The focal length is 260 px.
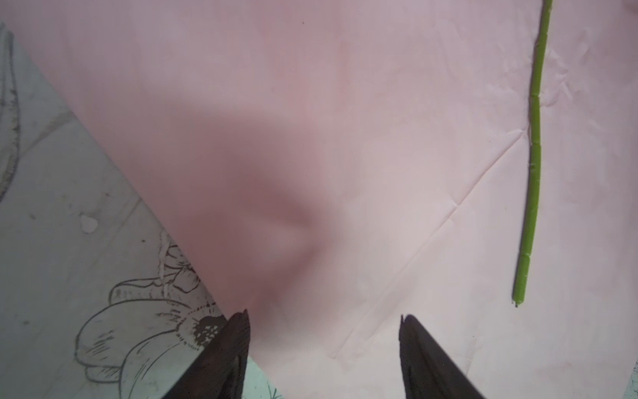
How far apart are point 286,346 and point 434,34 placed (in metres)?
0.182

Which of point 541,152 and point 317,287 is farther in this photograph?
point 541,152

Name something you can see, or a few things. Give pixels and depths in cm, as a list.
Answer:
- pink wrapping paper [328,76]: 12.8 cm

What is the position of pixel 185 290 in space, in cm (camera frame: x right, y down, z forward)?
(-5.6, 3.5, 11.2)

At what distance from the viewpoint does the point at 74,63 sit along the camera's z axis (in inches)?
3.70

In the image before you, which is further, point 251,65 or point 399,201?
point 399,201

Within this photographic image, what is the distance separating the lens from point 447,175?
0.159 metres

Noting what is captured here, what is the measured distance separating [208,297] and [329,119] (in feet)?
0.311

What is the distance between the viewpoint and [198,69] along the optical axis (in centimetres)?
10.8

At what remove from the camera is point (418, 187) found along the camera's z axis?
151mm

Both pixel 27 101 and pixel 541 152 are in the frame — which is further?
pixel 541 152

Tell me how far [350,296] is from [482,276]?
0.324 feet

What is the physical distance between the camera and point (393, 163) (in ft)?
0.471

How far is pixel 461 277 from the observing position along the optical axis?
167 millimetres

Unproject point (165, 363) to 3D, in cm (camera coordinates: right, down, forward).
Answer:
(-6.2, 6.2, 11.1)

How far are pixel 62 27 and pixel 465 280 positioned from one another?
0.229m

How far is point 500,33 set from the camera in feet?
0.568

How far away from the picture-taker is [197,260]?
4.44 inches
